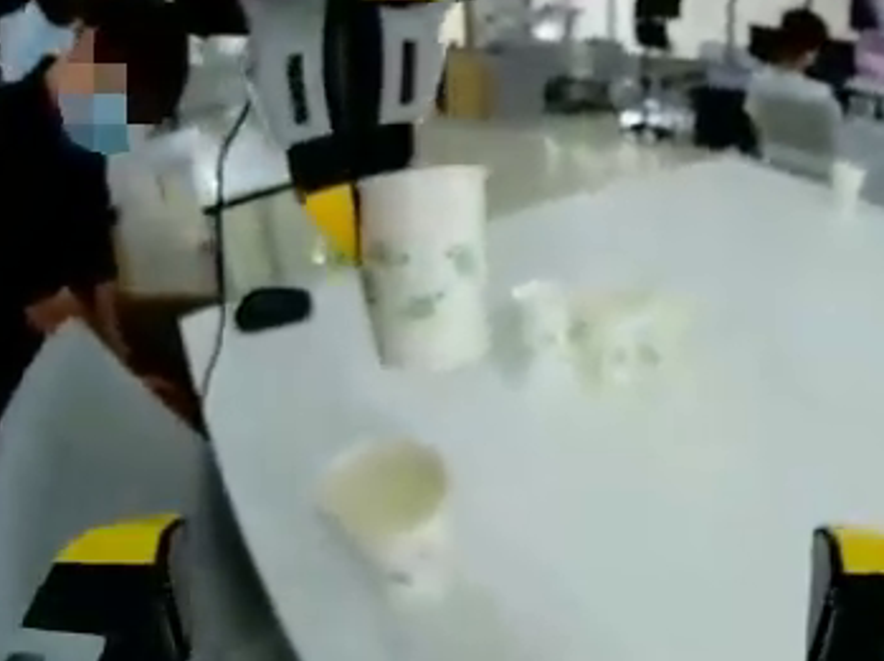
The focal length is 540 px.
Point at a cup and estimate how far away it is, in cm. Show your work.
Pixel: (424, 267)
Opposite edges: (360, 269), (484, 265)
Apparent span = √((484 − 360)² + (269 − 265)²) = 124 px
Physical span ≈ 7.3 cm
Depth = focal length × physical span ÷ apparent span = 540 × 7.3 ÷ 124 = 31.8 cm
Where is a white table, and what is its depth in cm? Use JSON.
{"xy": [875, 414], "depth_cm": 38.4}
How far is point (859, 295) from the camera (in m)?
0.571
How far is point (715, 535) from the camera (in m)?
0.303
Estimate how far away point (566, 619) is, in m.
0.265
